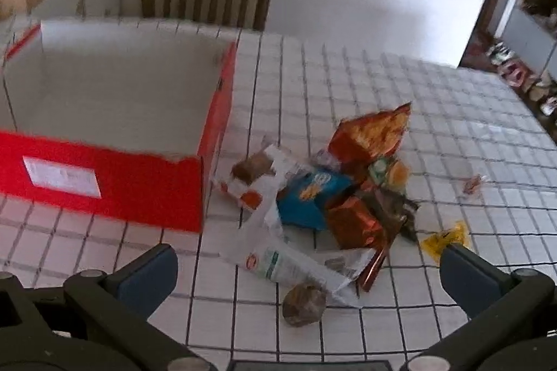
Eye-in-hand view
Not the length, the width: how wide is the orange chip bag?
Approximately 4.9 cm
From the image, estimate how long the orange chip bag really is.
Approximately 9.4 cm
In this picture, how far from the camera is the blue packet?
Approximately 40.3 cm
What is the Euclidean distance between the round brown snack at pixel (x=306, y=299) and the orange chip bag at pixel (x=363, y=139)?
Approximately 18.8 cm
